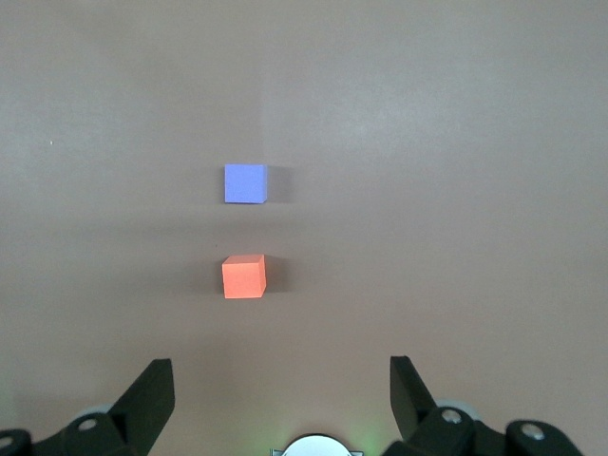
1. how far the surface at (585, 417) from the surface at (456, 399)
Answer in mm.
250 mm.
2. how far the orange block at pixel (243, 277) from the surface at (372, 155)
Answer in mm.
301 mm.
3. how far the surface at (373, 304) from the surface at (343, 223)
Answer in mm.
162 mm.
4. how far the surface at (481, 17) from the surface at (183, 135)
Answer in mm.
525 mm.
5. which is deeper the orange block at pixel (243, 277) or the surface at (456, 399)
The surface at (456, 399).
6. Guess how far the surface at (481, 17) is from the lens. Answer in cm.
58.2 cm.
